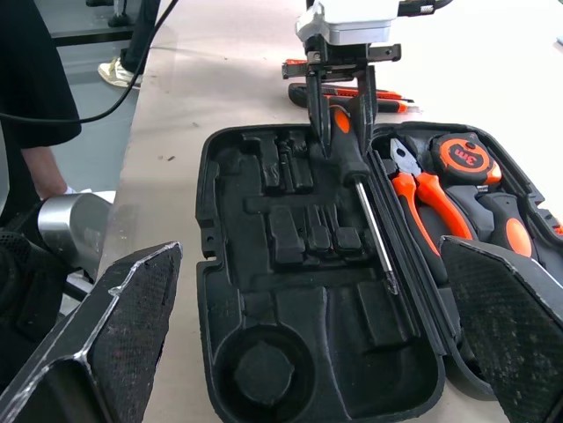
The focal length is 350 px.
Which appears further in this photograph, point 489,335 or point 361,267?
point 361,267

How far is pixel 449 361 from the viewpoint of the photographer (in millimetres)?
206

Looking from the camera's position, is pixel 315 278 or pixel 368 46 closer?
pixel 315 278

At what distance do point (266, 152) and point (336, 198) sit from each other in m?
0.077

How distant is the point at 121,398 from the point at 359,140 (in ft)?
0.933

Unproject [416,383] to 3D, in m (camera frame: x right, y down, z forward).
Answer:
(0.082, 0.101, 0.202)

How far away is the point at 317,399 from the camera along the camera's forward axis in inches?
7.63

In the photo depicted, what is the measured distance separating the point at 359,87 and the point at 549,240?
0.633 feet

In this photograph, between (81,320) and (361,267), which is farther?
(361,267)

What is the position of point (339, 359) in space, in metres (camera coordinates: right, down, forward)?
(0.038, 0.088, 0.206)

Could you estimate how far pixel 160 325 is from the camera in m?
0.085

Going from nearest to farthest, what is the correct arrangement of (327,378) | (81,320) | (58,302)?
(81,320) → (327,378) → (58,302)

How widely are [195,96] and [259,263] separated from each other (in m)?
0.233

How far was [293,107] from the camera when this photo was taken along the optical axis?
383 millimetres

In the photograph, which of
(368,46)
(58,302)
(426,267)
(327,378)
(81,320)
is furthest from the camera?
(58,302)

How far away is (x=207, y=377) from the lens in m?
0.195

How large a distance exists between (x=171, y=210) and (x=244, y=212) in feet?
0.203

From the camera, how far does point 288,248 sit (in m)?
0.252

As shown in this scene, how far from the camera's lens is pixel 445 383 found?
210 millimetres

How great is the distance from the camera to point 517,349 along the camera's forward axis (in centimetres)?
6.7

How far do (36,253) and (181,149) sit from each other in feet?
0.587

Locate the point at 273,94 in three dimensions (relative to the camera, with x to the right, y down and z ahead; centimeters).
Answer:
(-0.4, -13.4, 39.8)

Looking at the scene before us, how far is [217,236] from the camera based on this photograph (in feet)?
0.808
